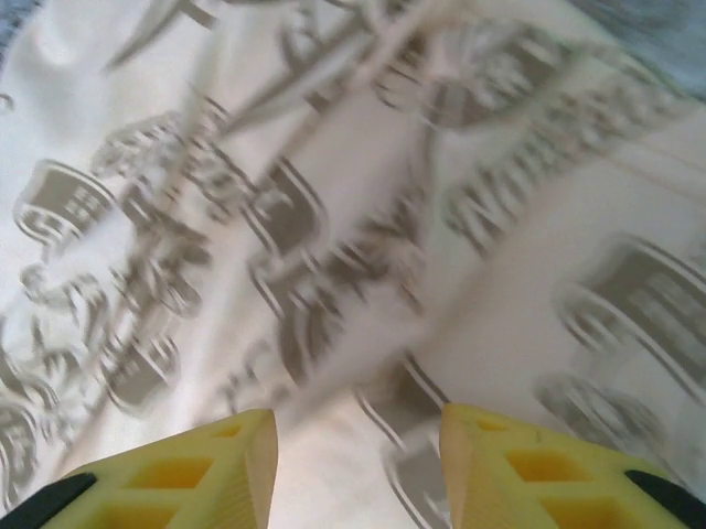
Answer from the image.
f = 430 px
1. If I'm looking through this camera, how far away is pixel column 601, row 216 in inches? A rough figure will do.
4 inches
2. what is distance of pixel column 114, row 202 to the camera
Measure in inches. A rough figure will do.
5 inches
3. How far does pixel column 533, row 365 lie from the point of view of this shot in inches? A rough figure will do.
4 inches
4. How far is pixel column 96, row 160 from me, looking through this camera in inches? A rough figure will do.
5 inches
